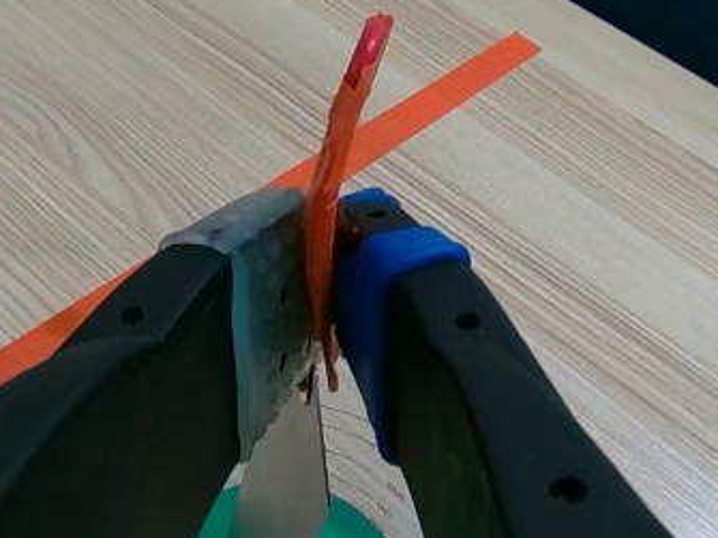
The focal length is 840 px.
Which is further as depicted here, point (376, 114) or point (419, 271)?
point (376, 114)

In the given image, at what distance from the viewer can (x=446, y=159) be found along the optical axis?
0.40 m

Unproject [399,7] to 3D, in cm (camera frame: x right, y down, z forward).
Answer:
(2.3, -15.0, 47.2)

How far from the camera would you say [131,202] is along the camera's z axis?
1.129ft

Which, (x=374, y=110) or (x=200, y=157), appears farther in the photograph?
(x=374, y=110)

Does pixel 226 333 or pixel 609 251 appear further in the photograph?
pixel 609 251

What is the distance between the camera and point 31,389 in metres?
0.08

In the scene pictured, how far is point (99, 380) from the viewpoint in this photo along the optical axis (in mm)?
79

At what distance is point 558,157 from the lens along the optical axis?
0.41 m

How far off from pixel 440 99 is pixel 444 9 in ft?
0.28

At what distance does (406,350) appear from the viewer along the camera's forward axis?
0.10 meters

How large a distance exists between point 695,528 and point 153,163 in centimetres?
25.5

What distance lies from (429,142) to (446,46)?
8.5cm

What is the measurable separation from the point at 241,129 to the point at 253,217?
279 mm

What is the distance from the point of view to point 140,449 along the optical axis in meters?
0.09

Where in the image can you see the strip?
[273,489]

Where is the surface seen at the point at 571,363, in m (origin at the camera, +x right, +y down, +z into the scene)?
(0.084, 0.037, 0.332)

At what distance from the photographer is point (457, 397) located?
79 mm
